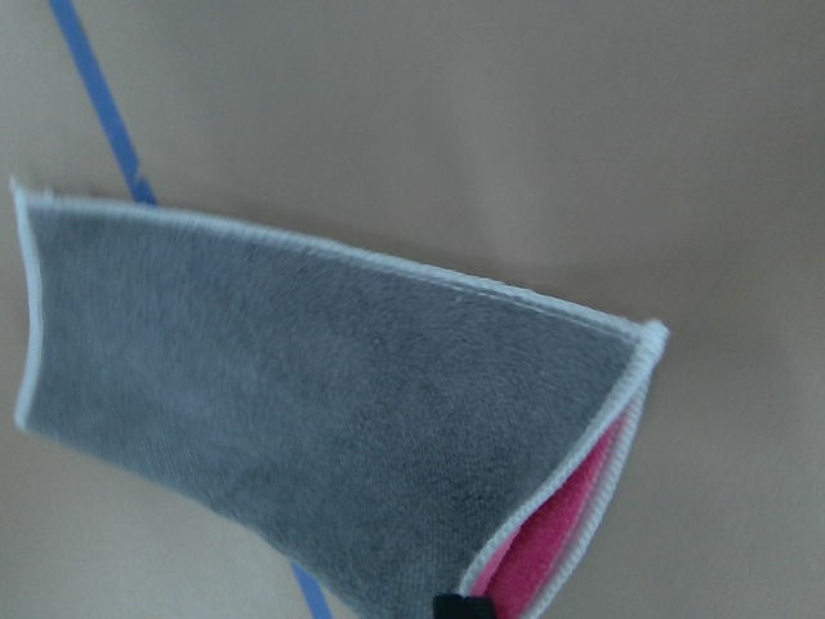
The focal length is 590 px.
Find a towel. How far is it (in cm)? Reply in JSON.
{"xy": [419, 426], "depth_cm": 20.8}
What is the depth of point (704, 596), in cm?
21.0
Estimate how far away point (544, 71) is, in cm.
18.0
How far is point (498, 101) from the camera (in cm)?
18.6
